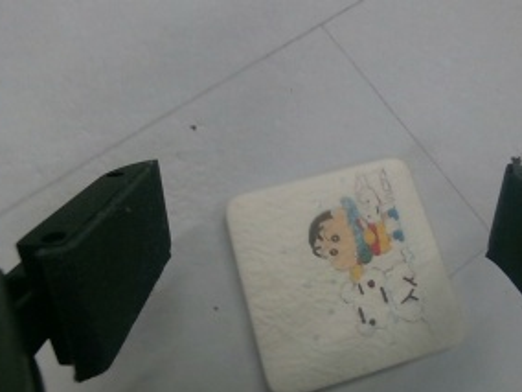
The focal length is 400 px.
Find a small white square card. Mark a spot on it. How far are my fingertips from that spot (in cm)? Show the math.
Where the fingertips would meet: at (321, 203), depth ≈ 10.8 cm
Small white square card: at (342, 275), depth ≈ 11.7 cm
Ahead = object depth - fingertip depth = 11.7 - 10.8 = 0.9 cm
Right of the fingertips ≈ 0.7 cm
Down from the fingertips ≈ 2.0 cm
Distance = sqrt(ahead^2 + right^2 + down^2) = sqrt(0.9^2 + 0.7^2 + 2.0^2) = 2.3 cm
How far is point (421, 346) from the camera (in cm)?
11.4
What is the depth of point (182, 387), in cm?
11.3
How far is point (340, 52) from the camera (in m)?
0.138
